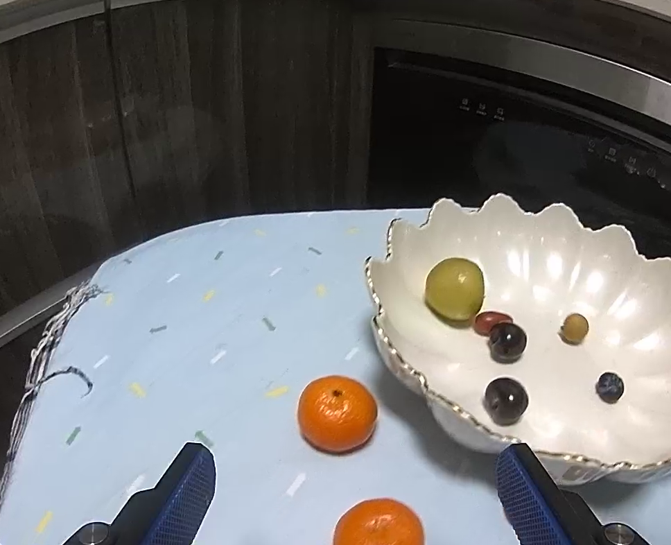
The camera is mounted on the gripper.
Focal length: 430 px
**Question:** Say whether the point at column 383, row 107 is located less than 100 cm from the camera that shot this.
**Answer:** yes

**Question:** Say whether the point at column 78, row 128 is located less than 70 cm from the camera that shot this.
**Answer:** yes

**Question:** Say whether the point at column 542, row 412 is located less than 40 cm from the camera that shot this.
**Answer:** yes

